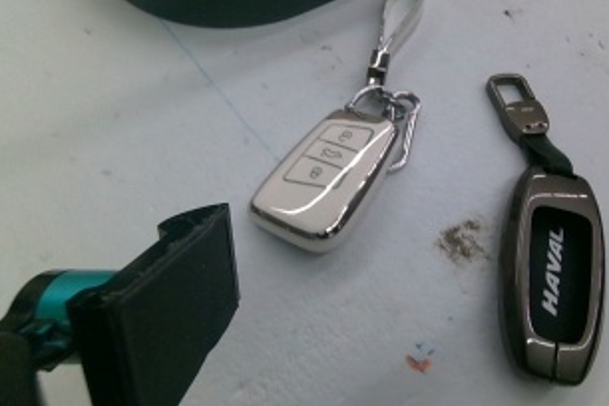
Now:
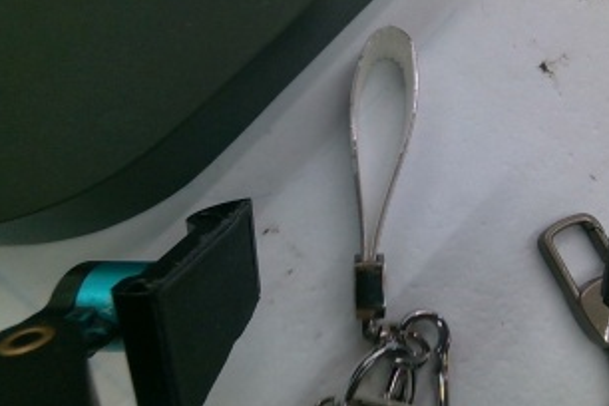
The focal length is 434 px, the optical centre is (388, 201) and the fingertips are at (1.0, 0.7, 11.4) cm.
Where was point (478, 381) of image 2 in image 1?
[434, 142]
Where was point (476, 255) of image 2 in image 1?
[445, 84]
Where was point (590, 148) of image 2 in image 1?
[529, 53]
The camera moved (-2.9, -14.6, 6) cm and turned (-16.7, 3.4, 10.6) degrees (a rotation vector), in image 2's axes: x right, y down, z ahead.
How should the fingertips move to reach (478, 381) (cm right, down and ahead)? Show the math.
Same point in image 1: (434, 142)
Lens distortion: small
Corrected for the turn = (434, 142) rotated by (16.7, -3.4, -10.6) degrees = (386, -1)
Disparity in y = -1 - 381 = -382 px
Pixels from centre = -1 - 201 = -202 px
Depth = (focal length * move down - pixels from centre * move ahead) / disparity = (434 * (-14.6) - (-202) * 6) / (-382) = (-6336.4 - (-1212)) / (-382) = -5124.4 / (-382) = 13.4 cm
Right of the camera = (x - centre x) * depth / focal length = (478 - 388) * 13.4 / 434 = 2.8 cm
Down from the camera = (y - centre y) * depth / focal length = (381 - 201) * 13.4 / 434 = 5.6 cm
Offset = (right, down, depth) - fingertips = (2.8, 5.6, 13.4) - (1.0, 0.7, 11.4) = (1.8, 4.9, 2.0) cm
Is that point where the fingertips would close? no
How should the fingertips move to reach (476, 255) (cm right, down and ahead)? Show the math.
Same point in image 1: (445, 84)
Lens distortion: small
Corrected for the turn = (445, 84) rotated by (16.7, -3.4, -10.6) degrees = (387, -74)
Disparity in y = -74 - 255 = -329 px
Pixels from centre = -74 - 201 = -275 px
Depth = (focal length * move down - pixels from centre * move ahead) / disparity = (434 * (-14.6) - (-275) * 6) / (-329) = (-6336.4 - (-1650)) / (-329) = -4686.4 / (-329) = 14.2 cm
Right of the camera = (x - centre x) * depth / focal length = (476 - 388) * 14.2 / 434 = 2.9 cm
Down from the camera = (y - centre y) * depth / focal length = (255 - 201) * 14.2 / 434 = 1.8 cm
Offset = (right, down, depth) - fingertips = (2.9, 1.8, 14.2) - (1.0, 0.7, 11.4) = (1.9, 1.1, 2.8) cm
Is that point where the fingertips would close? no
